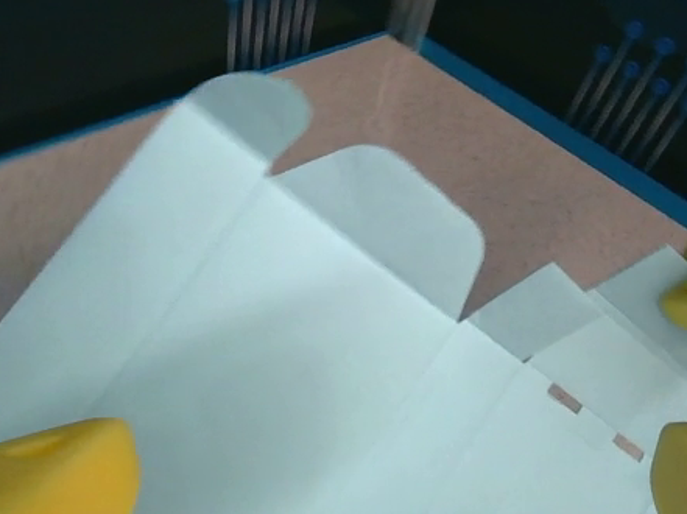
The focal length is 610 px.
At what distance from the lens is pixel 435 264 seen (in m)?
0.235

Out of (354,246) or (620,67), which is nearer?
(354,246)

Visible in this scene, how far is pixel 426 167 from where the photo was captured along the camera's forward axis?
0.598 metres

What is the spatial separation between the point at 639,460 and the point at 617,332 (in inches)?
2.88

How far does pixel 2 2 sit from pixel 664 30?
60.4 centimetres

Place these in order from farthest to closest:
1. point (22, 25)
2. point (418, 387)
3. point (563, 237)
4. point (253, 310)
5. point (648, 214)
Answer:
point (648, 214)
point (563, 237)
point (22, 25)
point (418, 387)
point (253, 310)

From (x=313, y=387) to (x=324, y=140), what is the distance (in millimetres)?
397

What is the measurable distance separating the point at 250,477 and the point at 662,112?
0.606 meters

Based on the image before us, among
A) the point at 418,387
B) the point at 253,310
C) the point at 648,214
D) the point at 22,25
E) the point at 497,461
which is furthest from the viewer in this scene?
the point at 648,214

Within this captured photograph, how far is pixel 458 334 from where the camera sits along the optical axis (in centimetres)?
25.7

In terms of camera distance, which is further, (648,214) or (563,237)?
(648,214)

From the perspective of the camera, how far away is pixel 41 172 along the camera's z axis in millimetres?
501

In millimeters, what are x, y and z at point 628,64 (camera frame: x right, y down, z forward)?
(315, -212, 638)

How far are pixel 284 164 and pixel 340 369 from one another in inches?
13.87

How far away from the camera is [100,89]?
557mm

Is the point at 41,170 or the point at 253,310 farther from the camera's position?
the point at 41,170

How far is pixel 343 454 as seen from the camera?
0.821 ft

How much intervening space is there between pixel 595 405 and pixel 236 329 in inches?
6.93

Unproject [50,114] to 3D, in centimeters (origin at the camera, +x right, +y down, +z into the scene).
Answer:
(-25.5, -12.5, 53.8)

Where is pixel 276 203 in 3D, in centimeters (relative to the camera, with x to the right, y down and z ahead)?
(-2.3, -1.9, 21.5)

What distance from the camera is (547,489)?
292 millimetres

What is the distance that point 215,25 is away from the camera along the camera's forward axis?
0.601 meters

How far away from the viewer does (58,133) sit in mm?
552
